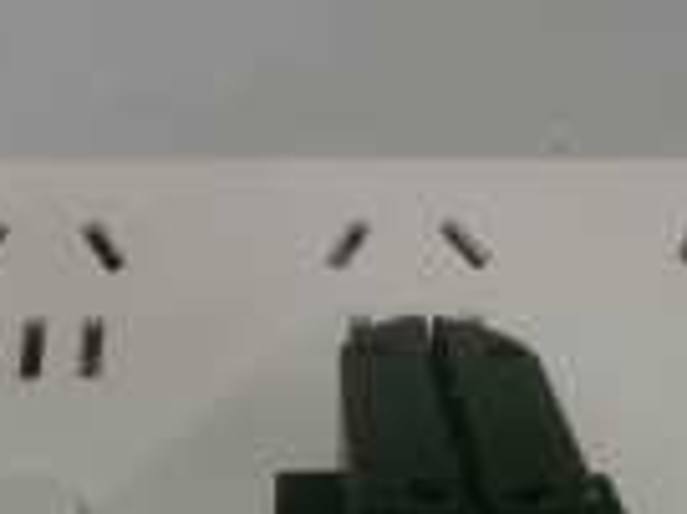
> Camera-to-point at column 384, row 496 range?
7.8 cm
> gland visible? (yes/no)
no
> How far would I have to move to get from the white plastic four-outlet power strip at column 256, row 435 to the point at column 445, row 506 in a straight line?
3.9 cm
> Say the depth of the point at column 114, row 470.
10.8 cm
